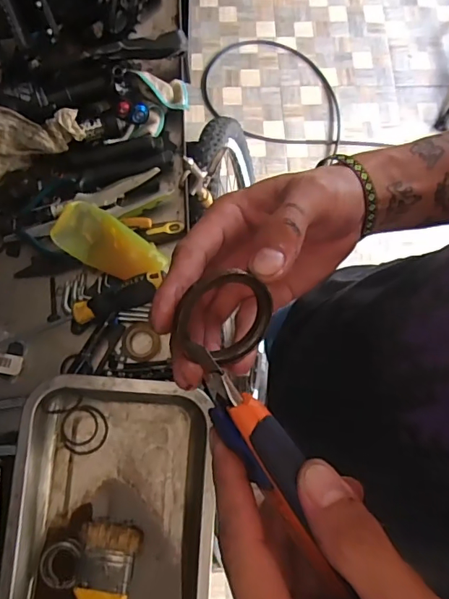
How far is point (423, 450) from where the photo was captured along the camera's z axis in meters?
0.310

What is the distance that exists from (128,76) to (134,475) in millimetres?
446

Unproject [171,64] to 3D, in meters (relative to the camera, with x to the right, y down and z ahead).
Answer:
(-0.071, -0.314, 0.599)

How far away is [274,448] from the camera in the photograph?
207 millimetres

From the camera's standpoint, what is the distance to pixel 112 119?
0.531 meters

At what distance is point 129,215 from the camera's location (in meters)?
0.528

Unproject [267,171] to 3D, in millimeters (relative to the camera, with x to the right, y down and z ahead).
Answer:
(141, -430, 1544)

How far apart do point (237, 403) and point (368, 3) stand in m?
2.004

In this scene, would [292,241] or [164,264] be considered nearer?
[292,241]

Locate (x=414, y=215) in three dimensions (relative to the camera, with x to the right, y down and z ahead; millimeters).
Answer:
(132, -60, 335)

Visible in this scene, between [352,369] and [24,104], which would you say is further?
[24,104]

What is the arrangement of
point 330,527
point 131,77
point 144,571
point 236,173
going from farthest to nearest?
point 236,173 > point 131,77 > point 144,571 > point 330,527

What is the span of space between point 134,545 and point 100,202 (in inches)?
14.04

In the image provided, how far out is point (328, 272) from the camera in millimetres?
311

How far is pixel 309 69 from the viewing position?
164.3 cm

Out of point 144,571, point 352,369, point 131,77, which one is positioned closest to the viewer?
point 352,369

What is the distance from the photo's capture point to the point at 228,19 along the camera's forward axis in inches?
64.42

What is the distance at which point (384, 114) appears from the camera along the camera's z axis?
165.4 cm

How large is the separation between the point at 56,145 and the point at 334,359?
377mm

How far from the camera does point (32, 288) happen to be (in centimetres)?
51.9

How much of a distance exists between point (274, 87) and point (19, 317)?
1.410m

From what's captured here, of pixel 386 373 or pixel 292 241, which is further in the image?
pixel 386 373

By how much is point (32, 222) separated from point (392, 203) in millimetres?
403
